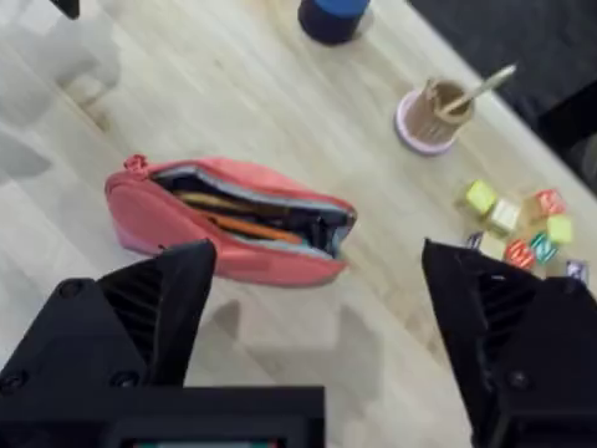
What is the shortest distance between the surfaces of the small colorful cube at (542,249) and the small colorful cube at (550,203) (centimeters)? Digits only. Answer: 2
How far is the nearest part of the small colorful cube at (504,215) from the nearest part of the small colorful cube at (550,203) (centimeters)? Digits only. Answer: 3
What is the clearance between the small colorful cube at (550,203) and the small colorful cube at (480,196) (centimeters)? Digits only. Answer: 5
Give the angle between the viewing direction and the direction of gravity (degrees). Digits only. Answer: 18
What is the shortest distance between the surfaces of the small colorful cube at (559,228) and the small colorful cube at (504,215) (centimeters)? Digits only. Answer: 4
